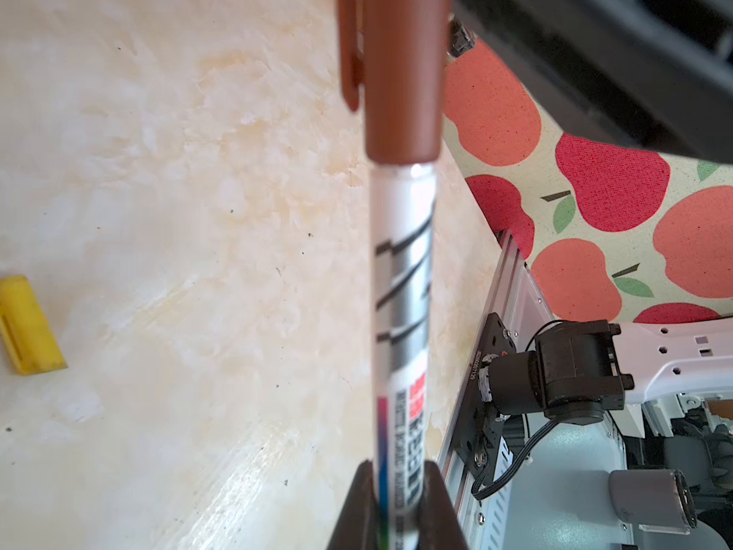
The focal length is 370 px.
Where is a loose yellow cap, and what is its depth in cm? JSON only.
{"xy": [26, 324], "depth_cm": 15.6}
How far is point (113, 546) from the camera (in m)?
0.164
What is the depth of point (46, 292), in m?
0.171
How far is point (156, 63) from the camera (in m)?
0.244
